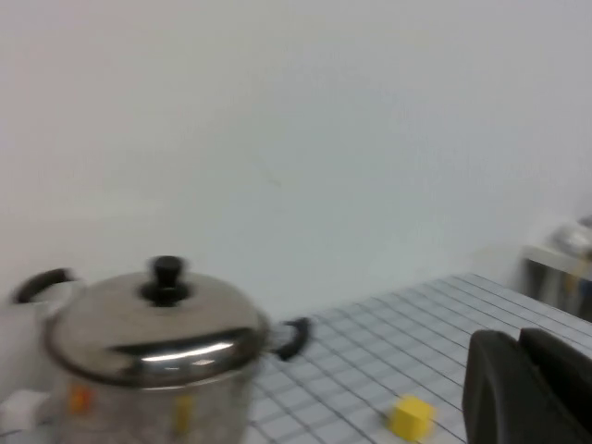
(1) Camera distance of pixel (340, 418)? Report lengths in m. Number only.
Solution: 0.725
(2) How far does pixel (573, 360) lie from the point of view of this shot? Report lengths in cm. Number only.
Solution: 9.6
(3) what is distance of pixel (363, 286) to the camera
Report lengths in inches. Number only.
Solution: 40.5
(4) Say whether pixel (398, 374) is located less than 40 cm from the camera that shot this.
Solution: No.
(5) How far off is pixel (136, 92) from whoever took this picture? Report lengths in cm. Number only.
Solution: 65.9
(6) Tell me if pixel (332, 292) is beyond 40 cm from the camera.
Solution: Yes.
